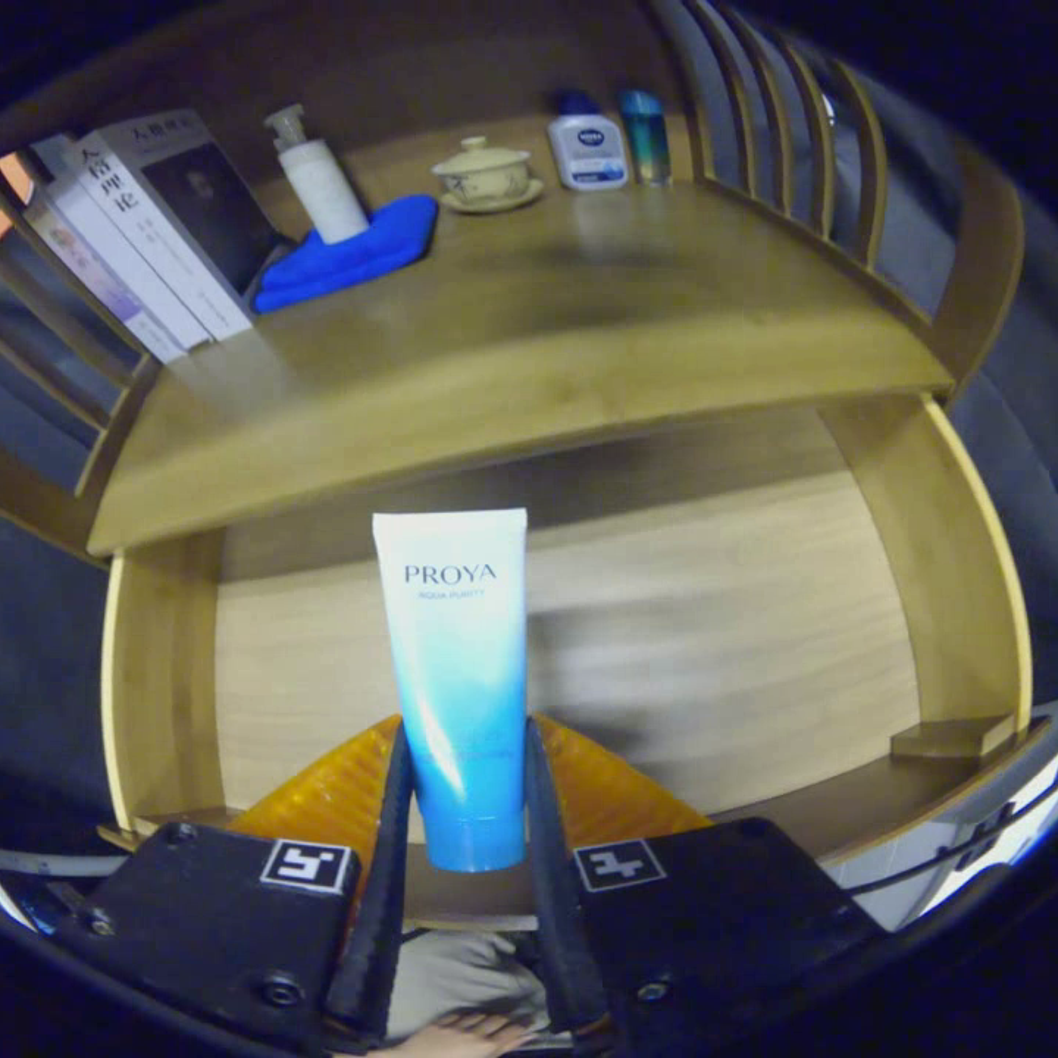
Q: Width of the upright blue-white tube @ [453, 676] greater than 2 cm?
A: yes
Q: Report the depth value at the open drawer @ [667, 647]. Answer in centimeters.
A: 24.1 cm or so.
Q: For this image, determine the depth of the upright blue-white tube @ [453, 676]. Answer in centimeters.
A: Looks like 11.4 cm.
